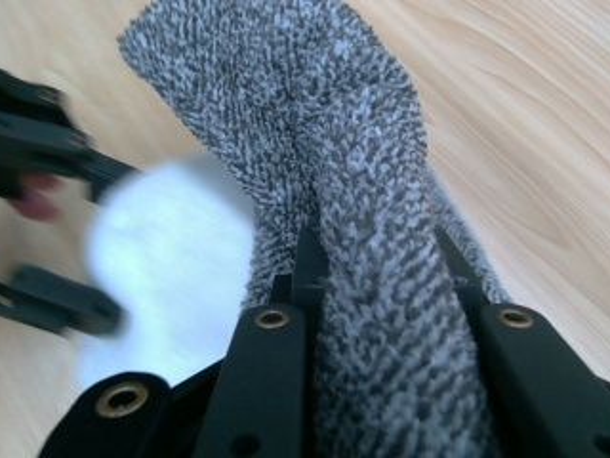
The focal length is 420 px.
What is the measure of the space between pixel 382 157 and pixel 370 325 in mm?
36

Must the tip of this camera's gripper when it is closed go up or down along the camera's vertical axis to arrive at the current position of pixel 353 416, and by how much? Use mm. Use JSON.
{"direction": "down", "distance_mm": 23}

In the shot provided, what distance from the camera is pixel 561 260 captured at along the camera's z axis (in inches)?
7.87

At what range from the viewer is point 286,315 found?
7.4 centimetres

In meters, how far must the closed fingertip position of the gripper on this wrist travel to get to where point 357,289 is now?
0.038

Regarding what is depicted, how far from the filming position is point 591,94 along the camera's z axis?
225mm

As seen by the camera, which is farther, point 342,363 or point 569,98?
point 569,98

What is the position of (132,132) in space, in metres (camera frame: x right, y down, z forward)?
(-0.109, -0.062, 0.272)

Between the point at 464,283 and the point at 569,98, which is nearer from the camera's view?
the point at 464,283

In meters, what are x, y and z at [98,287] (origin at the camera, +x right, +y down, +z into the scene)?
(-0.071, 0.020, 0.147)

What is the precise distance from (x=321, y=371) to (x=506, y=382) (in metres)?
0.029

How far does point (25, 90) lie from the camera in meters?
0.165

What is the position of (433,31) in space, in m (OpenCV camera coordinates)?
(0.082, -0.125, 0.256)

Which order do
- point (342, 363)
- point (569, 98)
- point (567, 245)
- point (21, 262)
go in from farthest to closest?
1. point (21, 262)
2. point (569, 98)
3. point (567, 245)
4. point (342, 363)

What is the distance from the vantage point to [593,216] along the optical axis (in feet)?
0.668

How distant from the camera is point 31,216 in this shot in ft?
0.646

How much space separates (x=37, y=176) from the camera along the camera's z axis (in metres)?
0.177

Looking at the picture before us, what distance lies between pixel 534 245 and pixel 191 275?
0.554ft

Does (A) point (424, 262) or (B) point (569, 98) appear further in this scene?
(B) point (569, 98)

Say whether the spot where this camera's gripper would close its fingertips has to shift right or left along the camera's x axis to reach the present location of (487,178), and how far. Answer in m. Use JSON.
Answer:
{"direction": "right", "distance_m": 0.083}

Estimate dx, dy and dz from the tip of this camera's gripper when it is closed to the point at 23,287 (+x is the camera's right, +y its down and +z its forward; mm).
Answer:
(-104, 12, 24)

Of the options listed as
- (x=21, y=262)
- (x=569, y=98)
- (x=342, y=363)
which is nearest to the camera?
(x=342, y=363)

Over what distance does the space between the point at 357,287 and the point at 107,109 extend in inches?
10.46

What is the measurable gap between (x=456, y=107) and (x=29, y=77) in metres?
0.293

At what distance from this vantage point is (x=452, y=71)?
24.5cm

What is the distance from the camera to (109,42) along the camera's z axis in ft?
0.983
